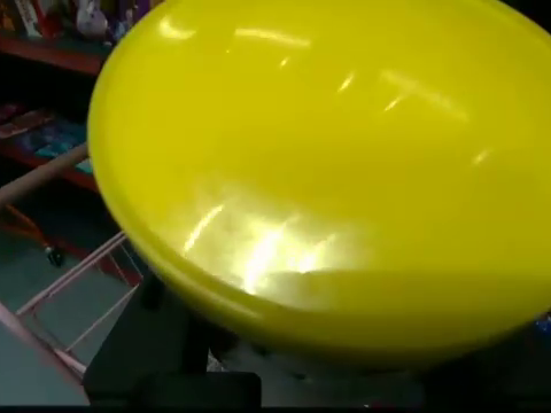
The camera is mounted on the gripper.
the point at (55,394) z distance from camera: 1.15 m
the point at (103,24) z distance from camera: 0.89 m
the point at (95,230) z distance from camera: 1.42 m
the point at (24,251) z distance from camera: 1.48 m
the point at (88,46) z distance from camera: 0.93 m
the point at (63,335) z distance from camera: 1.28 m
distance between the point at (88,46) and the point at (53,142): 0.48 m
